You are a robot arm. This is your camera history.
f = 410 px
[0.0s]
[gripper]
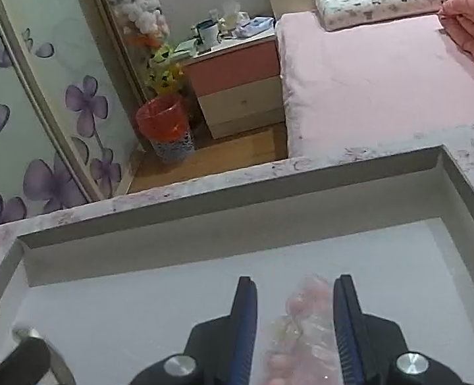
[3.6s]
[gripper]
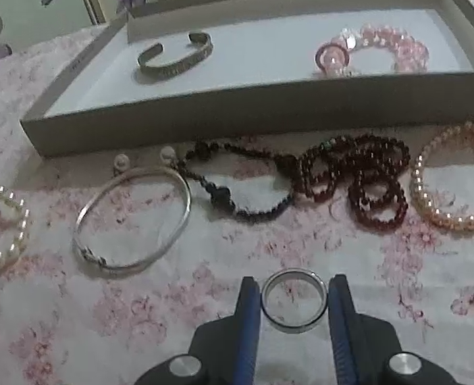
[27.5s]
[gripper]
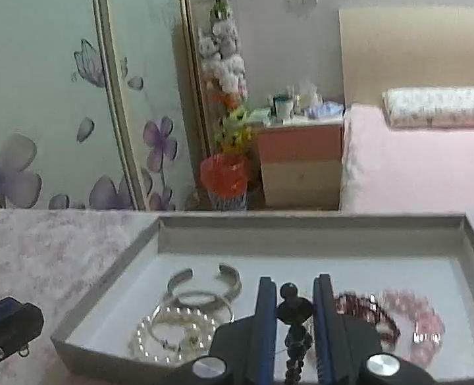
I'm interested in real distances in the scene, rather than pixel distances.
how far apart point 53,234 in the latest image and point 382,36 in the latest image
198.2 centimeters
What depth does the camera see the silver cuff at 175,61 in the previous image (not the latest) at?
31.2 centimeters
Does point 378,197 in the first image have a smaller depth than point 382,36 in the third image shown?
yes
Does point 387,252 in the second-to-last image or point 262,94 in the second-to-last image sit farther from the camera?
point 262,94 in the second-to-last image
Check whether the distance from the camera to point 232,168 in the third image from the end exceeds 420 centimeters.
no
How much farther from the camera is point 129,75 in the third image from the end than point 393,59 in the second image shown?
191.8 centimeters
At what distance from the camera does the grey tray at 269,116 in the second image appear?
22.2 centimeters
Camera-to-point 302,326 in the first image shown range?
18.4 centimeters
